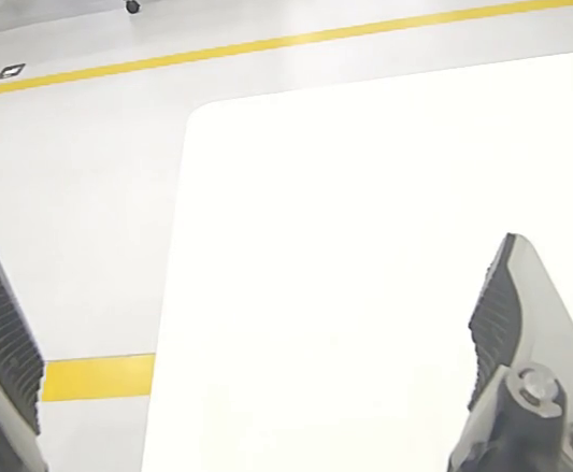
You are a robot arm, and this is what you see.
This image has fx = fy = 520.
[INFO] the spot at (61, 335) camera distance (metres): 1.23
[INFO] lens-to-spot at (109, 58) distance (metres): 2.22
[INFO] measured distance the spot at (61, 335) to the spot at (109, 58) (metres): 1.46
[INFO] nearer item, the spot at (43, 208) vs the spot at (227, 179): spot at (227, 179)
